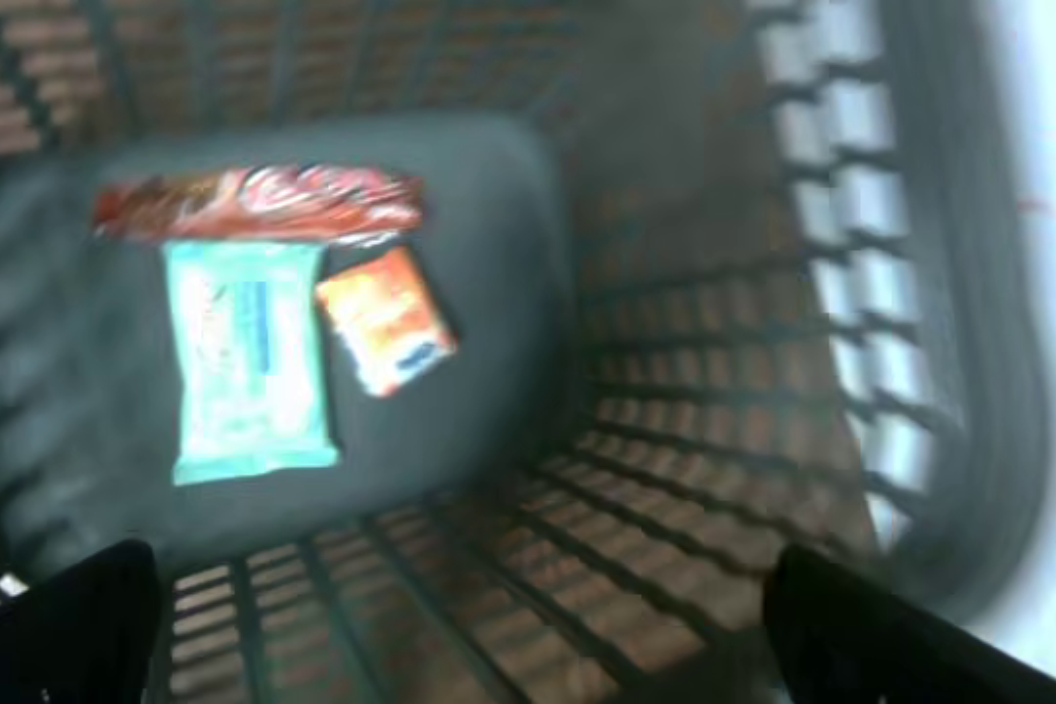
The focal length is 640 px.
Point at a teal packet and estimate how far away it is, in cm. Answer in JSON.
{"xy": [245, 356], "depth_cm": 34.4}
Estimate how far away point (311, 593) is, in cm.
30.1
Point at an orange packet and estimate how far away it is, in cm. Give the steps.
Position in the image: (386, 321)
Edge pixels: (358, 264), (415, 378)
Apparent size = √((415 − 358)² + (378 − 264)²) = 127 px
Real size ≈ 7.3 cm
Depth = focal length × real size ÷ apparent size = 640 × 7.3 ÷ 127 = 36.8 cm
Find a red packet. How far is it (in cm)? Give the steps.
Position in the image: (261, 202)
Edge pixels: (101, 196), (421, 208)
Apparent size = √((421 − 101)² + (208 − 196)²) = 320 px
Real size ≈ 17.0 cm
Depth = focal length × real size ÷ apparent size = 640 × 17.0 ÷ 320 = 34.0 cm
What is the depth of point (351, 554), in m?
0.336
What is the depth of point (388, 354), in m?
0.366
